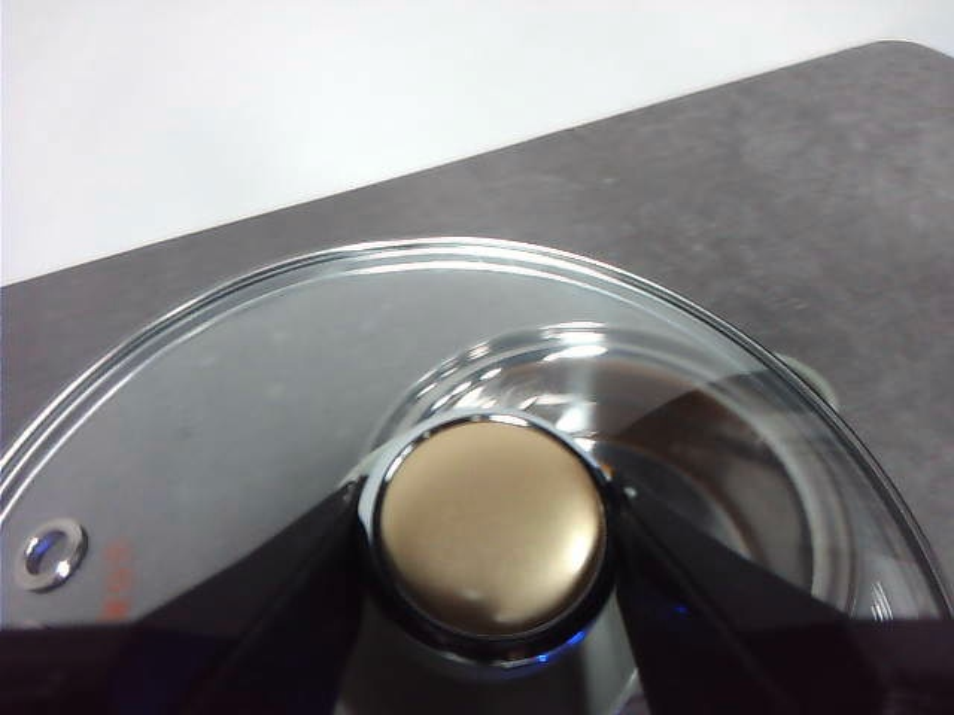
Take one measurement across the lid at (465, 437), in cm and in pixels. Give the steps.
Physical span ≈ 21.7 cm
Opposite edges: (20, 437), (853, 437)
Apparent span = 853 − 20 = 833 px
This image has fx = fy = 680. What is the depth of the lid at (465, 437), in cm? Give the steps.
Depth = focal length × physical span ÷ apparent span = 680 × 21.7 ÷ 833 = 17.7 cm
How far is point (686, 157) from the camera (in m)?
0.808
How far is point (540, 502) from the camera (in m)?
0.111
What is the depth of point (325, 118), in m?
0.718
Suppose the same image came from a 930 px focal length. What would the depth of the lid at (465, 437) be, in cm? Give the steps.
Depth = focal length × physical span ÷ apparent span = 930 × 21.7 ÷ 833 = 24.2 cm
